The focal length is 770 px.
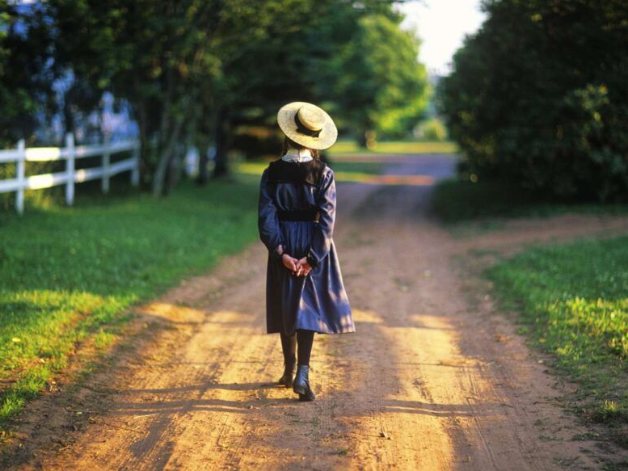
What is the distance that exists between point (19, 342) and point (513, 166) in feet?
45.6

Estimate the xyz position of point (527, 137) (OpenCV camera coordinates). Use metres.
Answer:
(4.90, -2.24, 17.71)

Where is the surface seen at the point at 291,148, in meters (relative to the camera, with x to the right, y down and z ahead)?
(-0.17, -0.67, 5.93)

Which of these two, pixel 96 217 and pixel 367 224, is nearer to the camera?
pixel 96 217

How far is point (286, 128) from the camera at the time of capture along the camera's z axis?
582 cm

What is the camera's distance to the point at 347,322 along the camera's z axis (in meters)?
5.95

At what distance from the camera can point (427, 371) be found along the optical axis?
6.56m

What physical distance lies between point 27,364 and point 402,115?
66551mm

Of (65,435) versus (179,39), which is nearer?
(65,435)

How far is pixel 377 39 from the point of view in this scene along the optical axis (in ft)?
197

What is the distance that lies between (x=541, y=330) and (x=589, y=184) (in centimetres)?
1187

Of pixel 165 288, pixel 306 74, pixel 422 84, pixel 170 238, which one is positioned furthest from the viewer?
pixel 422 84

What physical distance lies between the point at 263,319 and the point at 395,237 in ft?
26.4

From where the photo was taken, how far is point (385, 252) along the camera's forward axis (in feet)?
45.4

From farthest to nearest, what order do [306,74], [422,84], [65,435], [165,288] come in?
[422,84], [306,74], [165,288], [65,435]

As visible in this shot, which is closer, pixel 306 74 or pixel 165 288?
pixel 165 288

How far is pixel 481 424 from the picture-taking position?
529 centimetres

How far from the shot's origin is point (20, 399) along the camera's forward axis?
546cm

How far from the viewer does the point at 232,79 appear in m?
21.4

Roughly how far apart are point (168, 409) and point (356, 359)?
6.47 ft

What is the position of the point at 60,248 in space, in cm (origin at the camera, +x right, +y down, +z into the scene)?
(-356, 18, 1090)

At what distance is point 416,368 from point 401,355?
0.44 metres

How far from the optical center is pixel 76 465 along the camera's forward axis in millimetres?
4548
